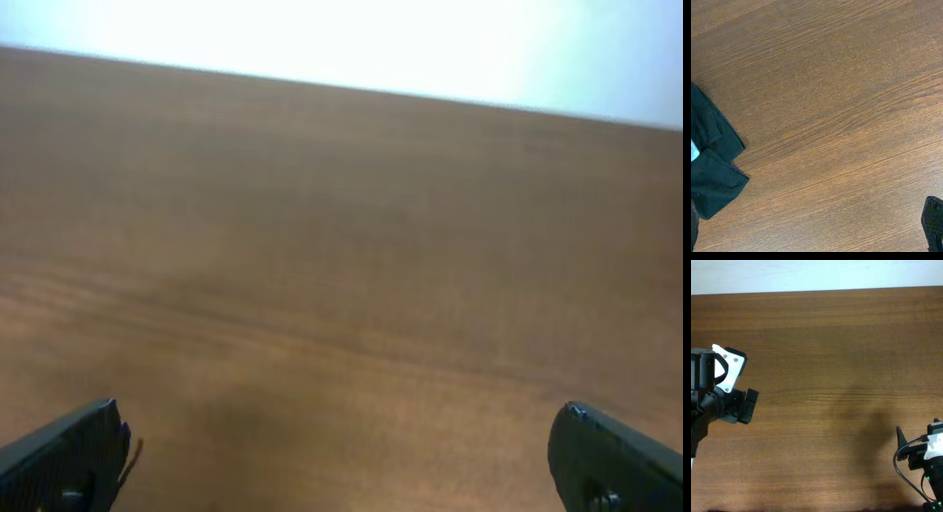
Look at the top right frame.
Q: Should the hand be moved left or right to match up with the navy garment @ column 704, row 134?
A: Left.
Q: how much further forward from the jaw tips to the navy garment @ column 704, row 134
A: 27.5 cm.
